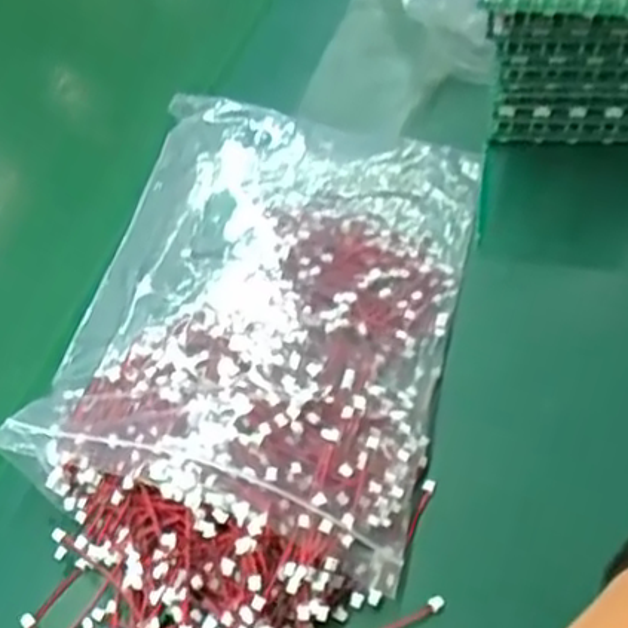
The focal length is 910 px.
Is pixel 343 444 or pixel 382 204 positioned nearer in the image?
pixel 343 444

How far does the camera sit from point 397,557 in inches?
13.44

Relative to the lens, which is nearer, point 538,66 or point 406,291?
point 406,291

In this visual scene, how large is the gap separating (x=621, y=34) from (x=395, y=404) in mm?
214

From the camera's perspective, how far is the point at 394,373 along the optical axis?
0.400 m

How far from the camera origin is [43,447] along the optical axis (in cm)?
36.7

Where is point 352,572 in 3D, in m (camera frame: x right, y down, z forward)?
(0.015, 0.098, 0.344)

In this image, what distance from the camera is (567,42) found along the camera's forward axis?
0.456 metres

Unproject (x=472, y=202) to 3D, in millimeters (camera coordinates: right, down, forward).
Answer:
(80, -56, 468)

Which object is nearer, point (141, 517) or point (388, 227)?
point (141, 517)

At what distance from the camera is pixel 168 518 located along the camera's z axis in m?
0.340

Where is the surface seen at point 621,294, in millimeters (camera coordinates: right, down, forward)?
(147, -9, 447)

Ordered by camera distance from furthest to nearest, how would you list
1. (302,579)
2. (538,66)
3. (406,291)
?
(538,66)
(406,291)
(302,579)

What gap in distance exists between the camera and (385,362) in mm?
403

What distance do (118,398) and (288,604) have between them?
113mm

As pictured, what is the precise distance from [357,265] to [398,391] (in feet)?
0.228

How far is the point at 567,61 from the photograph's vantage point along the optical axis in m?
0.467

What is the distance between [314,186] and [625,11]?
0.168 m

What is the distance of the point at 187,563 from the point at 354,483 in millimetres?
69

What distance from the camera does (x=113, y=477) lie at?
359 mm

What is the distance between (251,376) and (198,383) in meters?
0.023

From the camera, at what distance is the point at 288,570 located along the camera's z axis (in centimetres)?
32.0

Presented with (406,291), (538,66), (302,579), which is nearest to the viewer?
(302,579)
